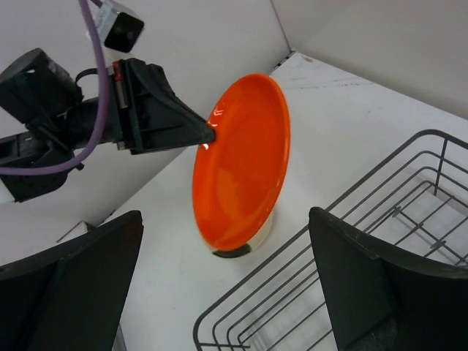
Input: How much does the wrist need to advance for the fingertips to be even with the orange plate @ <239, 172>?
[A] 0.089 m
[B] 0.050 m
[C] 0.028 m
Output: [A] 0.089 m
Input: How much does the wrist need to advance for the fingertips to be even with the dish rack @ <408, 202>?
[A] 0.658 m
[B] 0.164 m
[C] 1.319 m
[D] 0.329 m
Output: [B] 0.164 m
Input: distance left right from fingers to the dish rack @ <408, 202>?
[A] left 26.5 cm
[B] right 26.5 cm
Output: [B] right 26.5 cm
